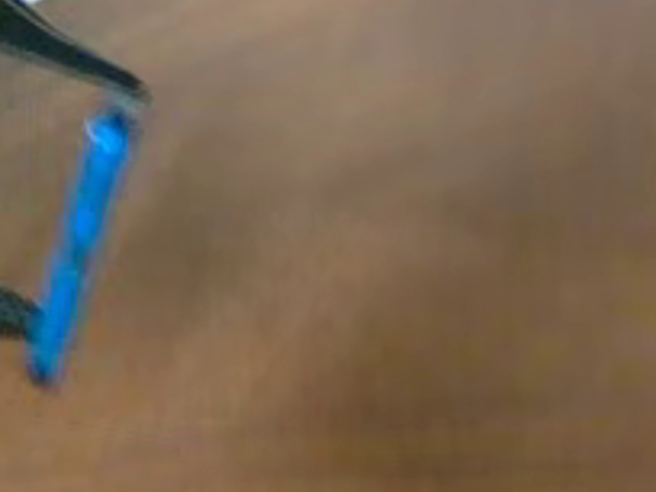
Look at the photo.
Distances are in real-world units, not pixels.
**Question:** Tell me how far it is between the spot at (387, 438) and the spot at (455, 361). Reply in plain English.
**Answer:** Estimated: 0.035 meters.

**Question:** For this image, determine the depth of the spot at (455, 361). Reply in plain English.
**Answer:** Somewhere near 0.361 meters.

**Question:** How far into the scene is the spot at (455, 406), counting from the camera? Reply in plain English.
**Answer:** It's 0.350 meters away.

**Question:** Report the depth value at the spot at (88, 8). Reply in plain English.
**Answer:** That's 0.726 meters.

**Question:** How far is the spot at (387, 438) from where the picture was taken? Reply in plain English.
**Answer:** 0.359 meters from the camera.

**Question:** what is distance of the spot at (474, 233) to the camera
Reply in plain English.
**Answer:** Around 0.390 meters.

